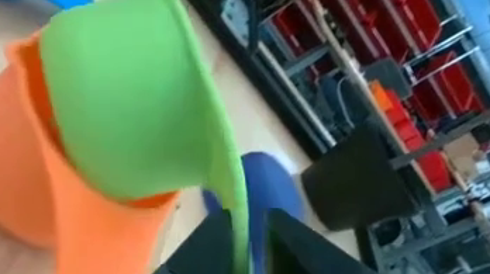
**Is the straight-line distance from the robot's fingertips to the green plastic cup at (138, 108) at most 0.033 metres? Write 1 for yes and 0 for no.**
0

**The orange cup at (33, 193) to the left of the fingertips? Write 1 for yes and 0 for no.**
1

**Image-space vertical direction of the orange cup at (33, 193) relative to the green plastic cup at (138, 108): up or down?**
Down.

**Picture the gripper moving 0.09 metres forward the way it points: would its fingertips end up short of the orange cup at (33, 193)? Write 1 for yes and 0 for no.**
0

